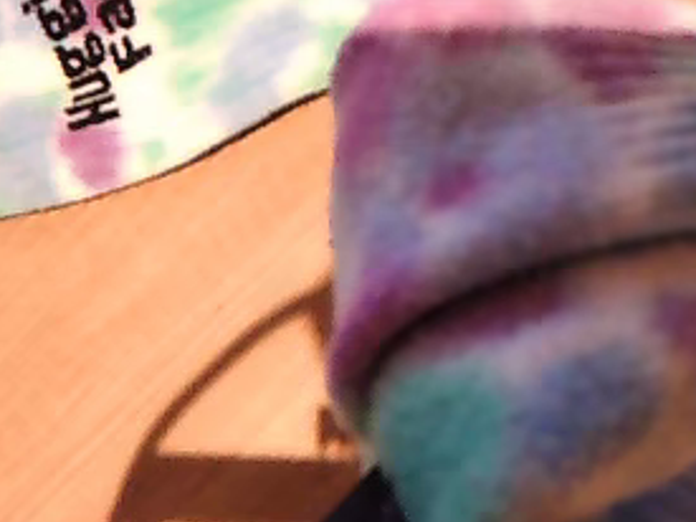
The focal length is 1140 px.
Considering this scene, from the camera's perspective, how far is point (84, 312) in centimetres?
26.4

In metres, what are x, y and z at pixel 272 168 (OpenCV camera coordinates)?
(-0.017, -0.021, 0.255)

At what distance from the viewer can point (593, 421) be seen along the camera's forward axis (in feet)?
0.309

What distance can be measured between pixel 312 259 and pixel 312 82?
0.038 metres

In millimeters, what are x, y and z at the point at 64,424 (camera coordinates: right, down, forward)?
(-64, 37, 262)

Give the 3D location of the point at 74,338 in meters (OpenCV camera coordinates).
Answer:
(-0.062, 0.018, 0.264)

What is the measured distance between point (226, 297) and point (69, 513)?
0.194ft

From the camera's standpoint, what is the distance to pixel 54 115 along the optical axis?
0.858 feet

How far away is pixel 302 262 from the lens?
25.0 centimetres

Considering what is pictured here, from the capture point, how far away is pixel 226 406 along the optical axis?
0.822ft

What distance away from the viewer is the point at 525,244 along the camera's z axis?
0.336 feet

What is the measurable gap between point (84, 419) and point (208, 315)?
3.7 cm

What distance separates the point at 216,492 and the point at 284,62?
0.307 ft

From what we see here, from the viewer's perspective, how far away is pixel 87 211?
0.879 feet

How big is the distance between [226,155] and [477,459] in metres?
0.175

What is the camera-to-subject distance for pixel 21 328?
0.269m

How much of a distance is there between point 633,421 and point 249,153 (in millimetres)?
172

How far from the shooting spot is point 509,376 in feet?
0.317
